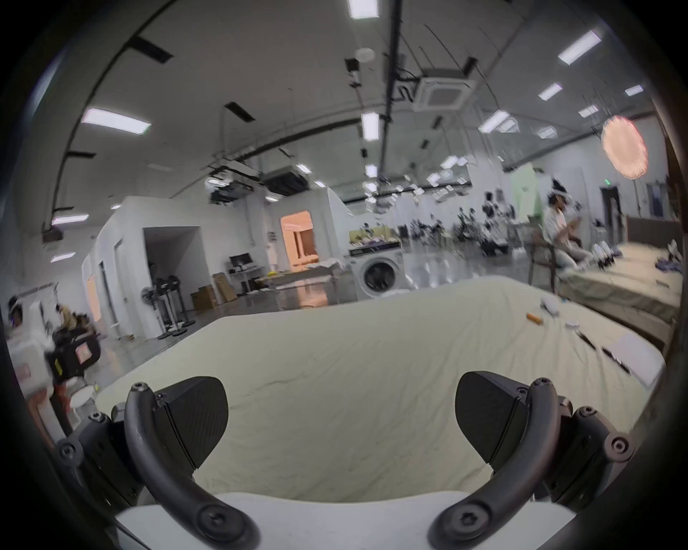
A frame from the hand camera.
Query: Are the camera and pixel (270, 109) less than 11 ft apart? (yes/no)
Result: No.
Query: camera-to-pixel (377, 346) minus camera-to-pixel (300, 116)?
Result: -14.7 ft.
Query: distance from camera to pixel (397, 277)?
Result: 7.4 ft.
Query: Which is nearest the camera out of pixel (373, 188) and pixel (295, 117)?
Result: Pixel (295, 117).
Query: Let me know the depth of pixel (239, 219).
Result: 21.5 ft.
